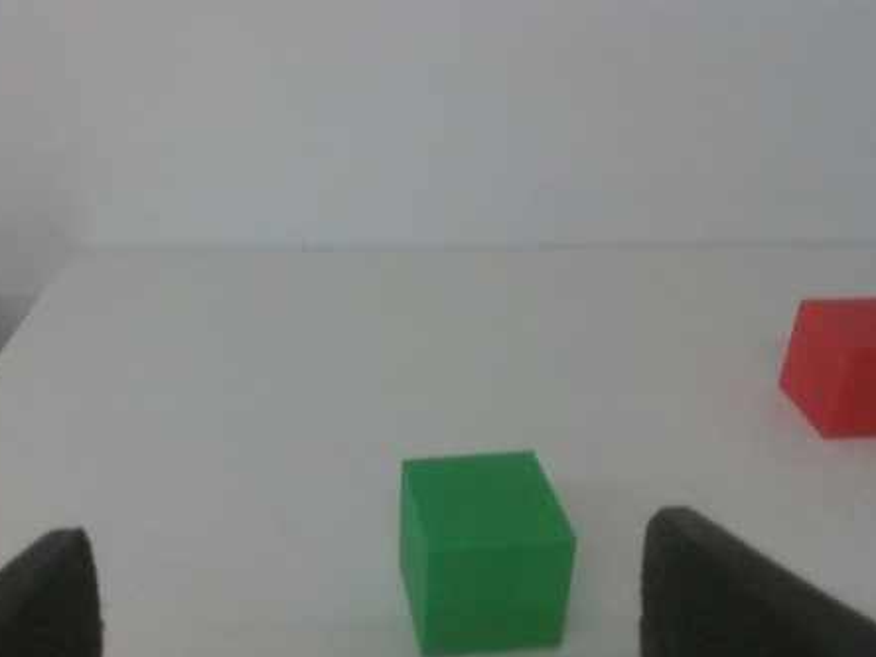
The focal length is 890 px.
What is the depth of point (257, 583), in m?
0.352
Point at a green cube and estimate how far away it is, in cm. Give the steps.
Position in the image: (488, 531)
Opposite edges: (481, 457), (495, 650)
Apparent size = sqrt((495 - 481)^2 + (650 - 457)^2) = 194 px
Actual size: about 6.8 cm
Depth = focal length * actual size / apparent size = 890 * 6.8 / 194 = 31.2 cm
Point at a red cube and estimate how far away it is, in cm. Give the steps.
Position in the image: (869, 362)
Opposite edges: (869, 298), (869, 435)
Apparent size = 435 - 298 = 137 px
Actual size: about 6.7 cm
Depth = focal length * actual size / apparent size = 890 * 6.7 / 137 = 43.5 cm
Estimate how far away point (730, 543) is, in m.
0.102
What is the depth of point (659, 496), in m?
0.393
